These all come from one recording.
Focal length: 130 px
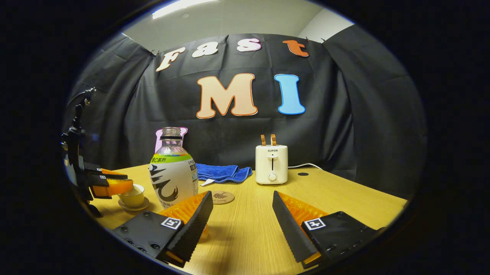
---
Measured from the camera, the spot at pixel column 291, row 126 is 70 cm away.
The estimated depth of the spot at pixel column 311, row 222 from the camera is 6 cm.
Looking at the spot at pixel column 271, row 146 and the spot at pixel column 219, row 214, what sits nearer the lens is the spot at pixel column 219, row 214.
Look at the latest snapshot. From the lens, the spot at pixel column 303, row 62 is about 67 cm away.
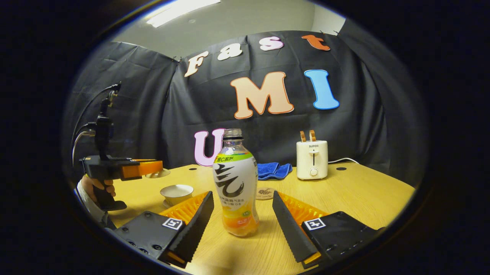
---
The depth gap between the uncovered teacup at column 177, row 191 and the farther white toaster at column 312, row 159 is 17 cm.
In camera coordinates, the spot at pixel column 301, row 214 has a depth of 9 cm.
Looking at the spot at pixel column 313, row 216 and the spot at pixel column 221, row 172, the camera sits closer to the spot at pixel column 313, row 216.
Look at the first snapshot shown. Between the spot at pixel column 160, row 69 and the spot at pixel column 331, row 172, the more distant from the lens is the spot at pixel column 160, row 69.
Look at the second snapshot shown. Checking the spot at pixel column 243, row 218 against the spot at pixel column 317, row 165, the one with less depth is the spot at pixel column 243, row 218.
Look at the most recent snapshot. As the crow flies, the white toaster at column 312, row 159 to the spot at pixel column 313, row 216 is 40 cm.
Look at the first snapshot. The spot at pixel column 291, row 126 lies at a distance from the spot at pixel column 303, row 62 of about 59 cm.
